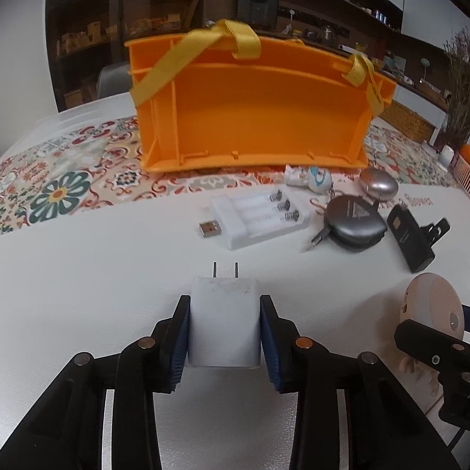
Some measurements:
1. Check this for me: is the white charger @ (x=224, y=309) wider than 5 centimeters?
no
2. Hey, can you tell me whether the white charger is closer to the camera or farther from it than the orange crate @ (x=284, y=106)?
closer
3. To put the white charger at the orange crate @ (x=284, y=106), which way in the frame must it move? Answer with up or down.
up
